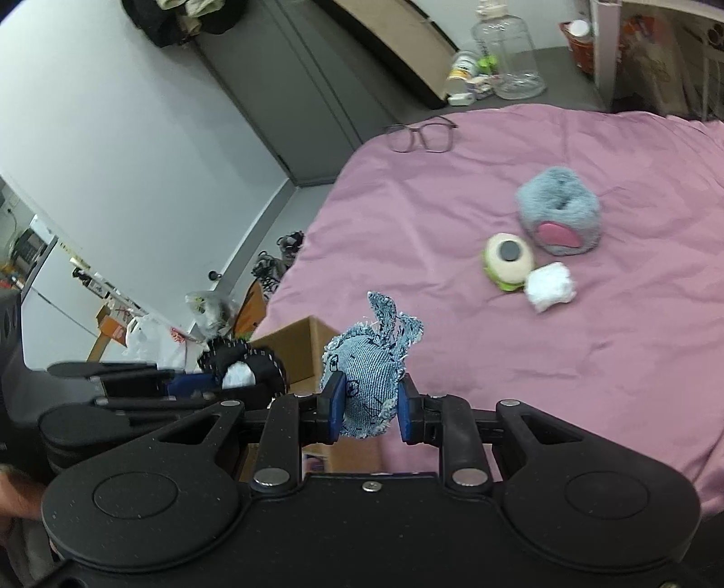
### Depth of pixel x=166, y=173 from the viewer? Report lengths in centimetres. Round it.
Approximately 109 centimetres

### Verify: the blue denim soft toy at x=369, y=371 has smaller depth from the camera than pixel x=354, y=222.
Yes

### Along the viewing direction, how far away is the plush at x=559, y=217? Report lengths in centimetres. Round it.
Approximately 28 centimetres

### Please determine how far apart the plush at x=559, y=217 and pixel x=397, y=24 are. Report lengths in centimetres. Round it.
Approximately 72 centimetres

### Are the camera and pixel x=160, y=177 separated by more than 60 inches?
No

